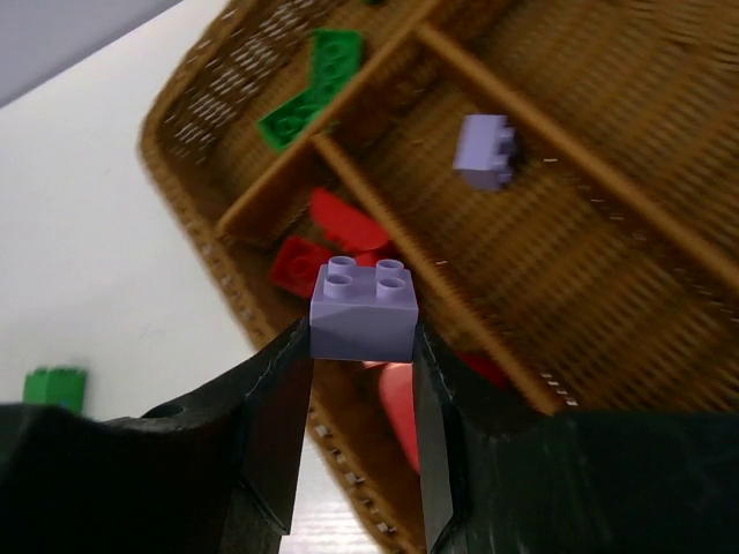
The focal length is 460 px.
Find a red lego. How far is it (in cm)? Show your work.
Location: (293, 271)
Opposite edges: (287, 290), (311, 243)
Size in pixels = √((311 - 287)² + (290 - 243)²) = 53 px
Actual size ≈ 3.4 cm
Depth = focal length × actual size / size in pixels = 460 × 3.4 / 53 = 29.5 cm
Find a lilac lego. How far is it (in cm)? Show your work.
Location: (363, 306)
Opposite edges: (311, 306), (417, 312)
Size in pixels = √((417 - 311)² + (312 - 306)²) = 106 px
Actual size ≈ 3.1 cm
Depth = focal length × actual size / size in pixels = 460 × 3.1 / 106 = 13.5 cm
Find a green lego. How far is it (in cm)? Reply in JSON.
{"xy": [58, 386], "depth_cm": 37.1}
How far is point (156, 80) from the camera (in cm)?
41.3
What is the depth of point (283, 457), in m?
0.10
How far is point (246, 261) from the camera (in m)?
0.29
